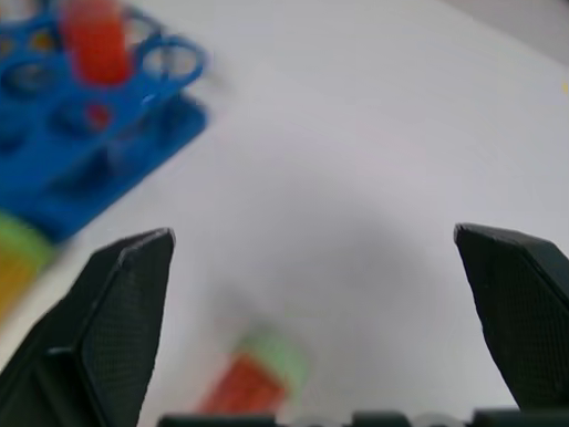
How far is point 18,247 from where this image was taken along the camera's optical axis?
180mm

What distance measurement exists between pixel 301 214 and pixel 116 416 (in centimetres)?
18.8

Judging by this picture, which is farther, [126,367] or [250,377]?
[250,377]

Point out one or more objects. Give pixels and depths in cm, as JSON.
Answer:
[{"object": "rack", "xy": [52, 118], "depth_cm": 20.2}]

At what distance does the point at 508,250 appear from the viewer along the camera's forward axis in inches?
3.19

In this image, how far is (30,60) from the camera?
0.220 metres

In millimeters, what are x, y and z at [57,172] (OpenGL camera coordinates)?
(-97, 18, -185)

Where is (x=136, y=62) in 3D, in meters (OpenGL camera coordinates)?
(-0.076, 0.078, -0.226)

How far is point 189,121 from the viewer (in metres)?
0.266

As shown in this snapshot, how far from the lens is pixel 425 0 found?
438 mm

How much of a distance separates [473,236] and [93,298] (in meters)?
0.078

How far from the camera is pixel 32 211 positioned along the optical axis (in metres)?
0.208

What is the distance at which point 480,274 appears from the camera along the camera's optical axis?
0.307 ft

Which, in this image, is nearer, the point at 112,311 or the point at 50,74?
the point at 112,311

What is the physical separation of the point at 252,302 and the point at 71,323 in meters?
0.153

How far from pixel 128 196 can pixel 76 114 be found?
4.9cm

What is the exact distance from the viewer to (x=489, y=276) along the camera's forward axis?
0.089m

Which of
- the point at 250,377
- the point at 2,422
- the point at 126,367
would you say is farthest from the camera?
the point at 250,377
